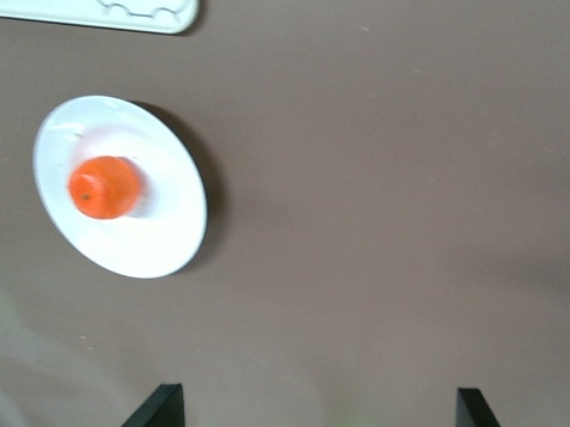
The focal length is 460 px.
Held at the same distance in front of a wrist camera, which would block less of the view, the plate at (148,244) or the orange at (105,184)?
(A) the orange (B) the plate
A
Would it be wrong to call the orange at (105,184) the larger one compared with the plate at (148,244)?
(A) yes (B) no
A
